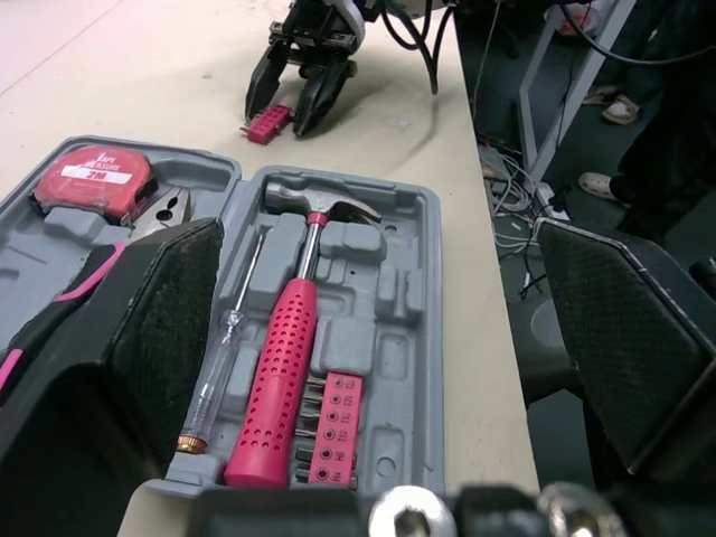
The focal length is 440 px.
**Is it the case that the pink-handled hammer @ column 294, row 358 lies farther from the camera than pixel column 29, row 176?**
no

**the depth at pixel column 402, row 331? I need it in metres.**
0.228 metres

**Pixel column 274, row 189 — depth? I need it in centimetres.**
27.2 centimetres

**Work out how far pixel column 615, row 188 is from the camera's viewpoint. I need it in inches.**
49.4 inches

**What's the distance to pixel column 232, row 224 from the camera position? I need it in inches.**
10.0 inches

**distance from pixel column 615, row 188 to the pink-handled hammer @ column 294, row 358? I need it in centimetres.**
133.6 centimetres

